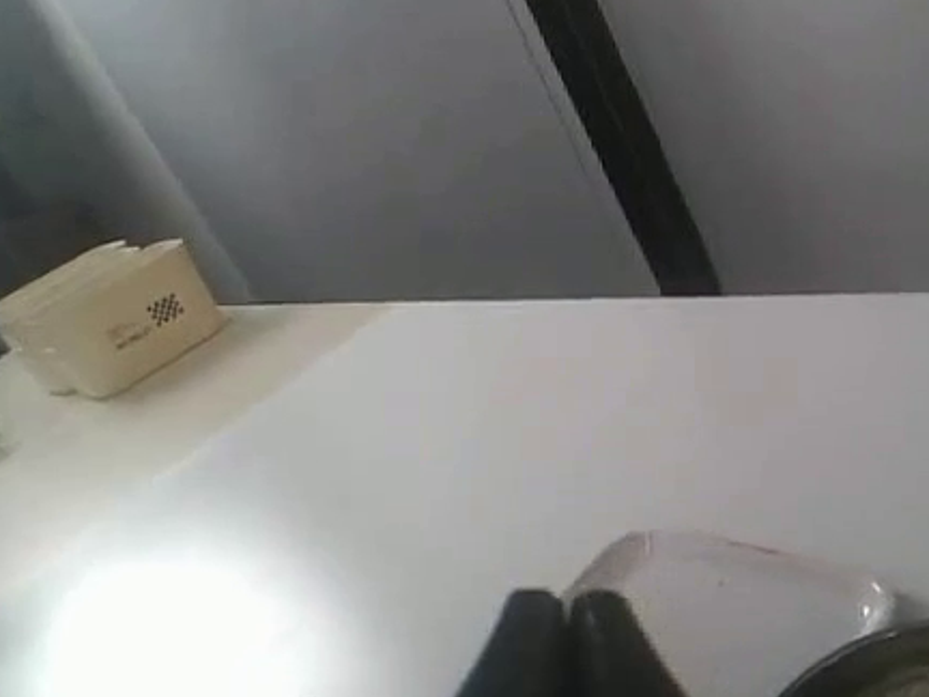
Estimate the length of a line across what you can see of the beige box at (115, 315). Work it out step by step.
Real size ≈ 31.8 cm
Edge pixels: (27, 365), (196, 270)
Apparent size = √((196 − 27)² + (365 − 270)²) = 194 px
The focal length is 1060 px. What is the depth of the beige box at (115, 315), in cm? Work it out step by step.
Depth = focal length × real size / apparent size = 1060 × 31.8 / 194 = 173.8 cm
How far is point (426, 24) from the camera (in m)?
1.45
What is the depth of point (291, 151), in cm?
197.5
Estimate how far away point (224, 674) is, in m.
0.73
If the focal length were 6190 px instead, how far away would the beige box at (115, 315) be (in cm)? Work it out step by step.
Depth = focal length × real size / apparent size = 6190 × 31.8 / 194 = 1014.6 cm
